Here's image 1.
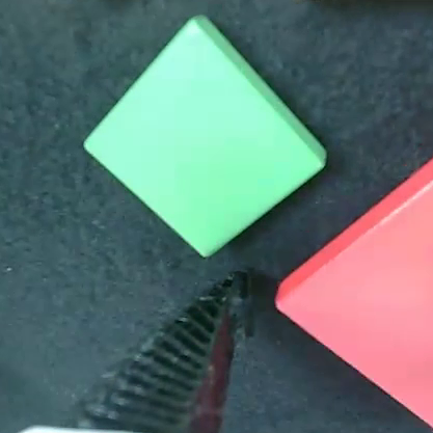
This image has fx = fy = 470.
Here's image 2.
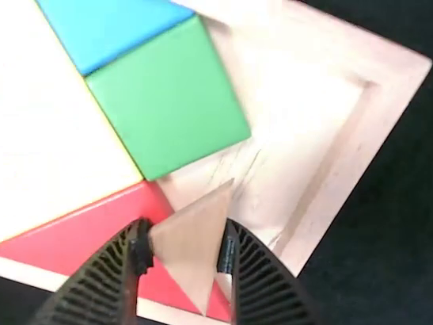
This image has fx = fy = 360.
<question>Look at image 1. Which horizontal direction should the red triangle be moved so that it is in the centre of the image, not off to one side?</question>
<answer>left</answer>
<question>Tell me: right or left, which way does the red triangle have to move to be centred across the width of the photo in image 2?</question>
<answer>right</answer>
